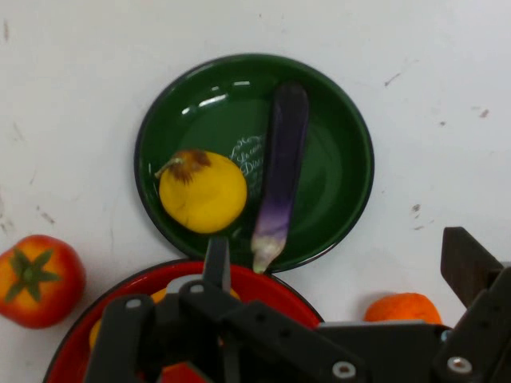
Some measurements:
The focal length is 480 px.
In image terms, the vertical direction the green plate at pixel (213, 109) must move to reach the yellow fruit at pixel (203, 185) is down.
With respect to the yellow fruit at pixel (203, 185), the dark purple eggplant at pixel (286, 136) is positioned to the right in the frame.
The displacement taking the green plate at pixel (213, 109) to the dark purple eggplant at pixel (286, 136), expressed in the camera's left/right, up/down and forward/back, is 72 millimeters right, 32 millimeters down and 46 millimeters back.
